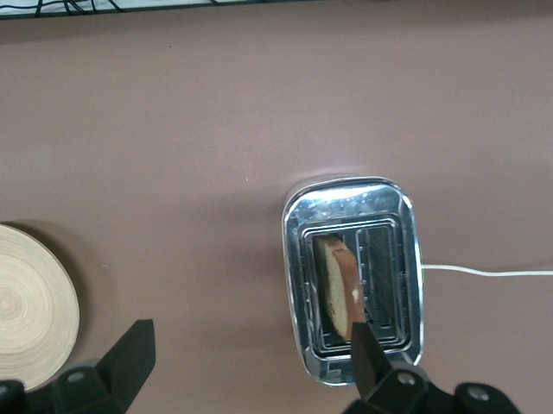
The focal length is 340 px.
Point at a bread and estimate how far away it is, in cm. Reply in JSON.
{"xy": [342, 301], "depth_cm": 35.2}
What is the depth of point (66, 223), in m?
0.58
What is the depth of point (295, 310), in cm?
39.9
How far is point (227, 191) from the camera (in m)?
0.57
